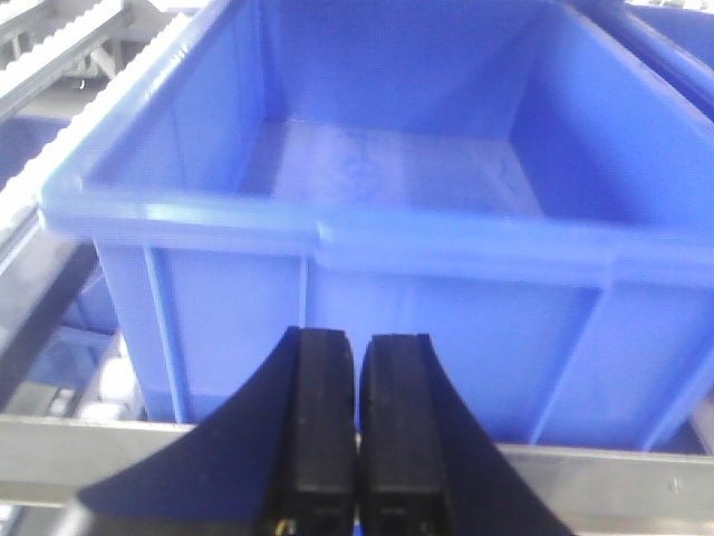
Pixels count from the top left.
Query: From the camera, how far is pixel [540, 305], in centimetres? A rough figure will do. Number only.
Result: 26
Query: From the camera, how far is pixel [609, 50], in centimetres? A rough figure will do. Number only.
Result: 45
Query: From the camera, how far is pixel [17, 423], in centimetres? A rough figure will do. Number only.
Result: 32
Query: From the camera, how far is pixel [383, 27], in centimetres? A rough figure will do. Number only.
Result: 60
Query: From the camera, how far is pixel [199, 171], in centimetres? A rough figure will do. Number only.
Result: 41
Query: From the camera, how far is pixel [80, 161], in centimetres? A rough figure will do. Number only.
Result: 25
